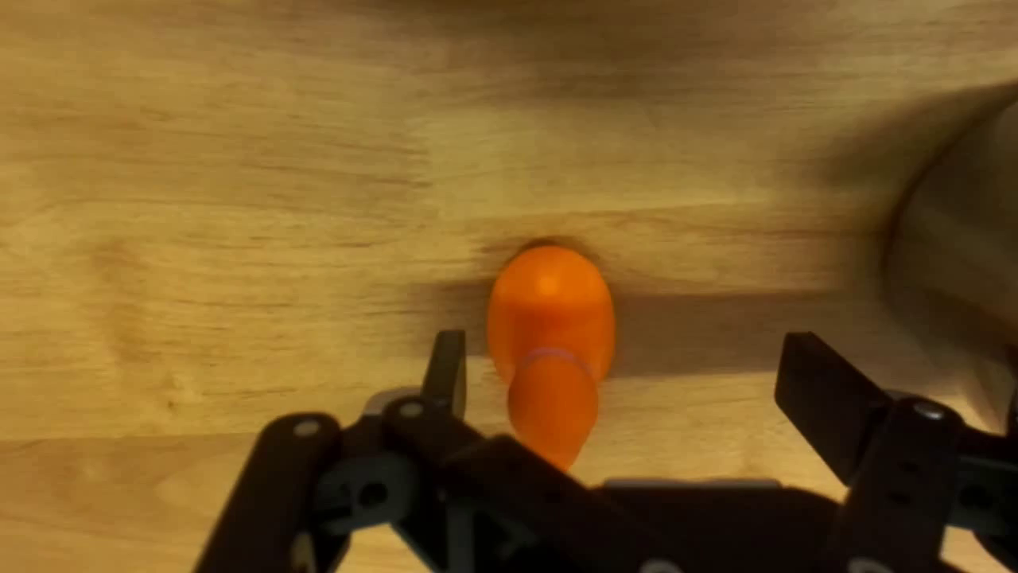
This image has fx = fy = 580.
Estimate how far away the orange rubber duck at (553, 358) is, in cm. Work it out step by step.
Actual span ~ 3.4 cm
Edge pixels: (491, 358), (611, 358)
Apparent span = 611 - 491 = 120 px
Distance = focal length * actual span / apparent span = 580 * 3.4 / 120 = 16.4 cm
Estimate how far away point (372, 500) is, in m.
0.12
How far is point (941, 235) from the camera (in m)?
0.15
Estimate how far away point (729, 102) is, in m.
0.15
